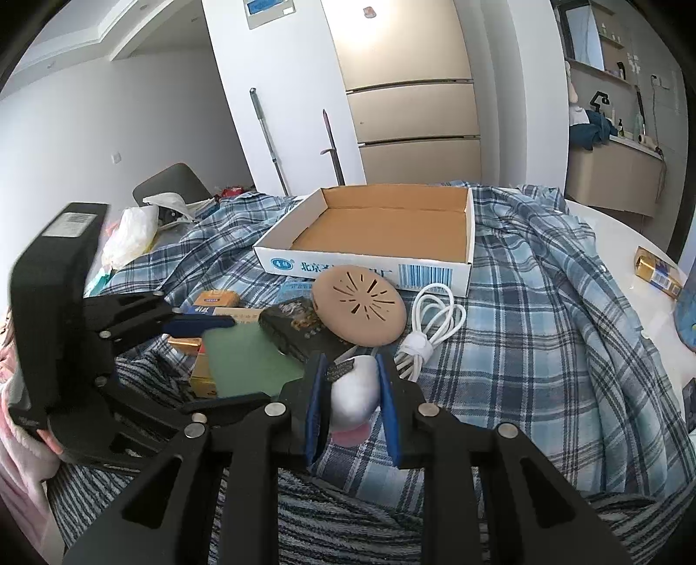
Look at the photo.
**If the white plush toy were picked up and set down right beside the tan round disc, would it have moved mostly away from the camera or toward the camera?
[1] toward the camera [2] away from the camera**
2

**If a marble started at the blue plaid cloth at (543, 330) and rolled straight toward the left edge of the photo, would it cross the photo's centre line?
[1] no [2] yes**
2

